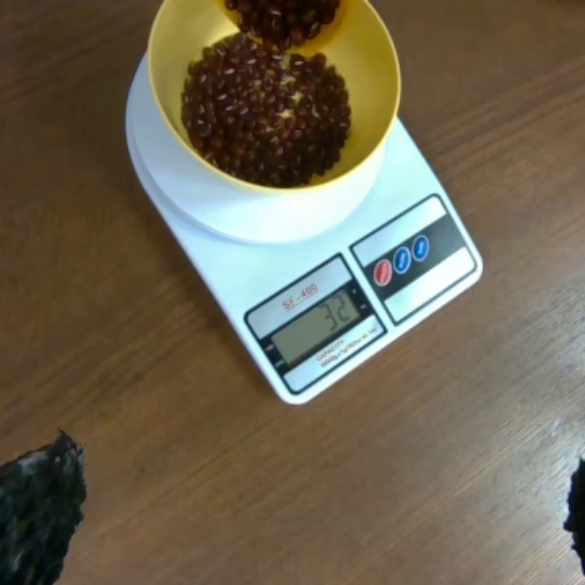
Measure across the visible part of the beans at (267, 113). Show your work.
True size ≈ 9.2 cm
Edge pixels: (183, 92), (350, 134)
Apparent size = √((350 - 183)² + (134 - 92)²) = 172 px
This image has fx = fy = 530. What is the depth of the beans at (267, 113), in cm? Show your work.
Distance from the camera = focal length · true size / apparent size = 530 · 9.2 / 172 = 28.3 cm
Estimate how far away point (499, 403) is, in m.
0.345
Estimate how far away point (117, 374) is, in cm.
29.7
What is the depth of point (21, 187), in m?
0.298
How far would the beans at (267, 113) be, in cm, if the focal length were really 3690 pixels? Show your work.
Distance from the camera = focal length · true size / apparent size = 3690 · 9.2 / 172 = 197.4 cm
